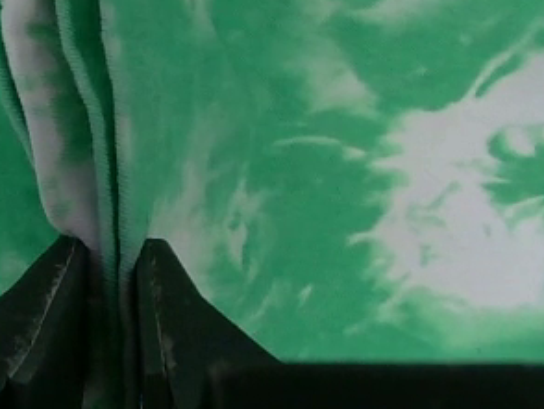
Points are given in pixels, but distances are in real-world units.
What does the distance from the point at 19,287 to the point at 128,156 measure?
0.042m

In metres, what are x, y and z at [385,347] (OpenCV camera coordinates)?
(0.037, 0.048, 0.257)

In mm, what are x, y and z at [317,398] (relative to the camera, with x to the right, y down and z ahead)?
(2, 9, 35)

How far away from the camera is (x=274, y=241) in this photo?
0.220 m

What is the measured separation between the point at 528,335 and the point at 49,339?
0.219 metres

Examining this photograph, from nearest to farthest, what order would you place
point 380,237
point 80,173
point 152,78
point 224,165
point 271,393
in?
1. point 271,393
2. point 80,173
3. point 152,78
4. point 224,165
5. point 380,237

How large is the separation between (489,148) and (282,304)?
7.8cm

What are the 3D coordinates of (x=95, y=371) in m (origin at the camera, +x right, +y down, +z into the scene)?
(-0.032, 0.030, 0.130)

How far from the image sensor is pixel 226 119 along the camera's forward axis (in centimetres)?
19.5

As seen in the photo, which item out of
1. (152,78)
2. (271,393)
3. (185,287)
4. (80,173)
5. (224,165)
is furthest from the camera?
(224,165)

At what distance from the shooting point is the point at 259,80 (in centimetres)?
19.8

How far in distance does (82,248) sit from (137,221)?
0.012 metres

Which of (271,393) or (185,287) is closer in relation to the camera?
(271,393)

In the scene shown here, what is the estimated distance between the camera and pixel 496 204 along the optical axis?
24.2 centimetres

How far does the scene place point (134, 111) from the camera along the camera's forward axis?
0.149m

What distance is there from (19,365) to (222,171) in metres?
0.125

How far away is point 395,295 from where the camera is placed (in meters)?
0.247

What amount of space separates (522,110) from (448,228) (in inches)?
1.67

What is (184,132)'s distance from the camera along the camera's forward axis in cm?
18.4

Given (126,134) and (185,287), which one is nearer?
(185,287)

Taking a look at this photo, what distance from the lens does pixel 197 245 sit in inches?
7.95

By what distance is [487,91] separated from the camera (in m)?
0.219

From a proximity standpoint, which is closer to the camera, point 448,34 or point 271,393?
point 271,393
